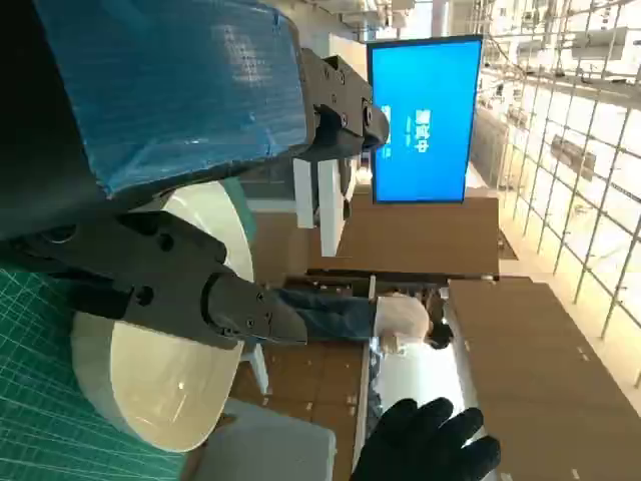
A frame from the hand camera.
Compare the depth of the spot at 538,104 and the spot at 155,434; which is closer to the camera?
the spot at 155,434
Compare the depth of the spot at 309,212 and the plate at 150,392; which is closer to the camera?
the plate at 150,392
Compare the depth of the spot at 633,126 and the spot at 518,231; which is closer to the camera?
the spot at 633,126
